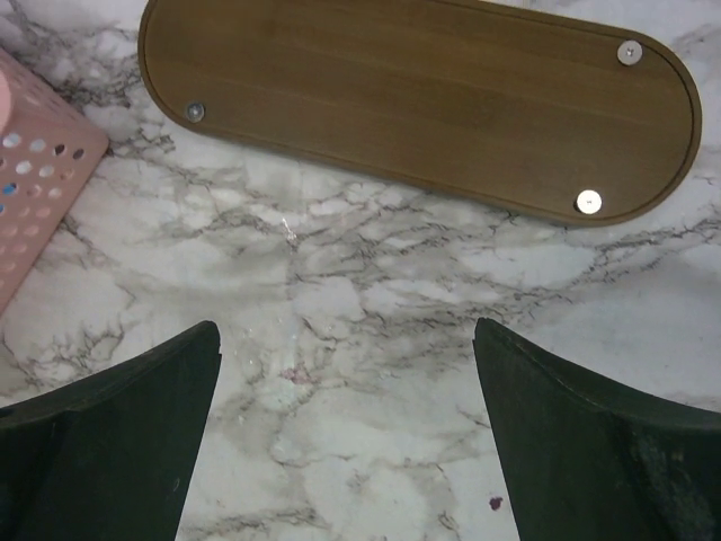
### How much farther than the surface at (532, 487) is the surface at (241, 42) from the camera? Report lengths in centimeters. Return JSON.
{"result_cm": 14.6}

### Range to the surface at (149, 32)? Report lengths in centimeters. Return JSON.
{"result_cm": 25.3}

### Can you tell how far the surface at (202, 61) is from the camera? Report lengths in centimeters. Return JSON.
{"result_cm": 25.0}

### How far away from the viewer does the surface at (277, 72) sit? Report lengths in centimeters. Return JSON.
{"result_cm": 24.5}

### Work out how far the surface at (366, 370) is from the surface at (532, 487). Report lengths in centimeters. Return JSON.
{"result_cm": 18.3}

